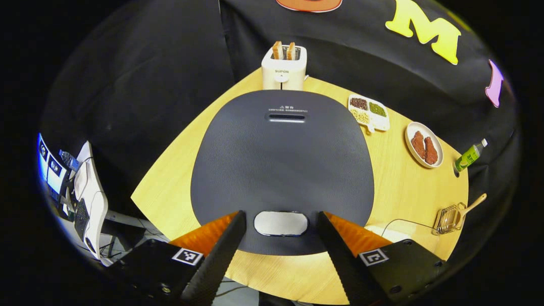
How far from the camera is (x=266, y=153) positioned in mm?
168

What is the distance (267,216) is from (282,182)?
3.9cm

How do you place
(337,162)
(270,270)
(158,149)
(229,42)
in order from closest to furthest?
1. (337,162)
2. (270,270)
3. (229,42)
4. (158,149)

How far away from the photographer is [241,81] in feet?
1.802

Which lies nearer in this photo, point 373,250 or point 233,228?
point 373,250

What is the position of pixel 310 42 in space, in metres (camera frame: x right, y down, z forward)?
(0.139, -0.500, 0.486)

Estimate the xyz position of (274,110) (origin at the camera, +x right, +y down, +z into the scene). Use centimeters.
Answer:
(0.2, -6.2, 20.2)

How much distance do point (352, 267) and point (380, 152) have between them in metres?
0.394

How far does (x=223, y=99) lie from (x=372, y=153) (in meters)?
0.488

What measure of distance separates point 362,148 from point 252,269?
29.7 cm

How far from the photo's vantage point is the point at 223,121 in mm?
197

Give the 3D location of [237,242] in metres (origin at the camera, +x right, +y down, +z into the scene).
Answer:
(-0.031, 0.084, 0.113)

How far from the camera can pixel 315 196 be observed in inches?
5.47

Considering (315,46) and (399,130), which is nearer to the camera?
(399,130)

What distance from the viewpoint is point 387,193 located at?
29.7 centimetres

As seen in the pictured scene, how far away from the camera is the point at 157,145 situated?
31.34 inches

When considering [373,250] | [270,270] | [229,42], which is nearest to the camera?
[373,250]

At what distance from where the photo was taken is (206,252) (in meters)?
0.077

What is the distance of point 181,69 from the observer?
59.3 centimetres

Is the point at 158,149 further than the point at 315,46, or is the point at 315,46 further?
the point at 158,149

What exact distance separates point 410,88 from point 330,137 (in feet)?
1.947

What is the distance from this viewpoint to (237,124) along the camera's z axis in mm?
192

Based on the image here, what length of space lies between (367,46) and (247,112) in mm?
570
